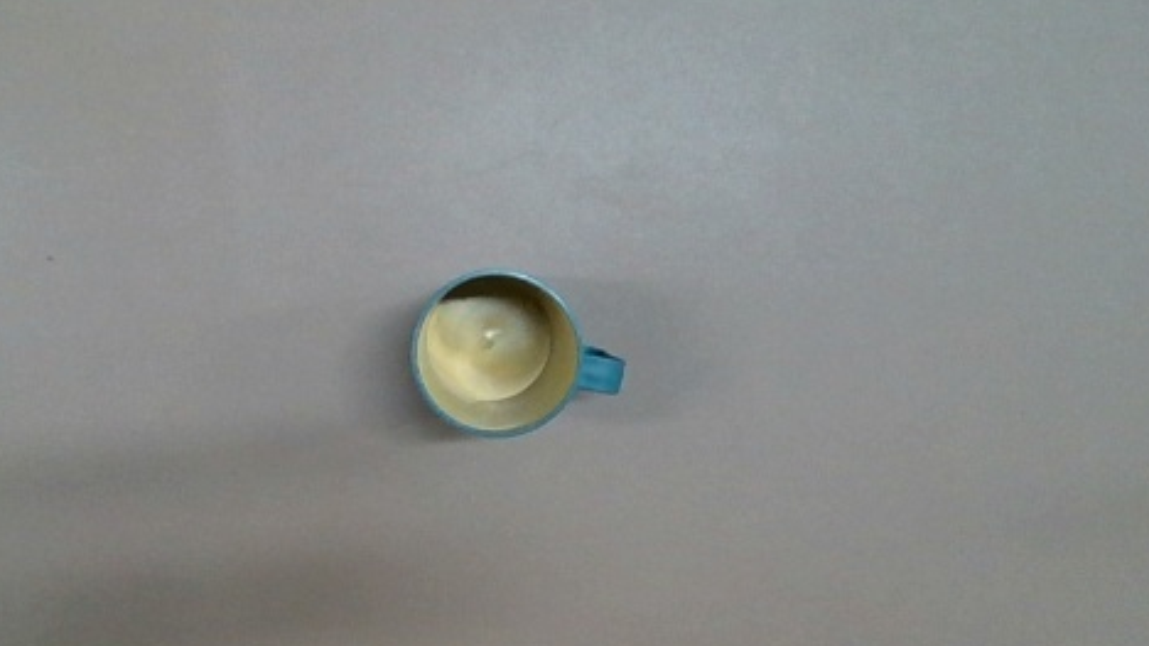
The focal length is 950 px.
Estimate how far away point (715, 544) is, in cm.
57.1
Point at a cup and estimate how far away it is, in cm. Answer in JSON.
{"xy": [499, 357], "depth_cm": 55.5}
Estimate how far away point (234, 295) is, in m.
0.55
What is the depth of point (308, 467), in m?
0.57
